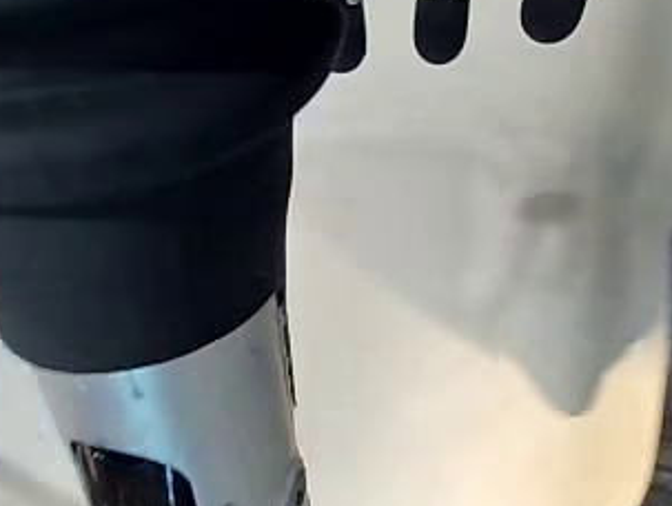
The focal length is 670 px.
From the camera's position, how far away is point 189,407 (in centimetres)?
6.7

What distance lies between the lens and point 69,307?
0.202 feet

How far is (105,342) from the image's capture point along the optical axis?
63 mm

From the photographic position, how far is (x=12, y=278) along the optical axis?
0.061 m

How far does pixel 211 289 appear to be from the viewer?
0.210 feet

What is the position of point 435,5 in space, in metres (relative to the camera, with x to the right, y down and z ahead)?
(0.026, -0.065, 0.169)

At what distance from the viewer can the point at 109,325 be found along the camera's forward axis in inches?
2.46

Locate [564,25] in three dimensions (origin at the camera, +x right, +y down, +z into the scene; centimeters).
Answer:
(5.9, -5.9, 16.8)

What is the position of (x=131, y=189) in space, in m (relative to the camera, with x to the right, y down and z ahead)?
(-0.017, -0.005, 0.056)

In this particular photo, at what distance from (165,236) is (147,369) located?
0.014 metres

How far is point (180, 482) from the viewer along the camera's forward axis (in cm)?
7.1

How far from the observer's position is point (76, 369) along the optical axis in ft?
0.215

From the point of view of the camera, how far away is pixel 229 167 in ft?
0.197
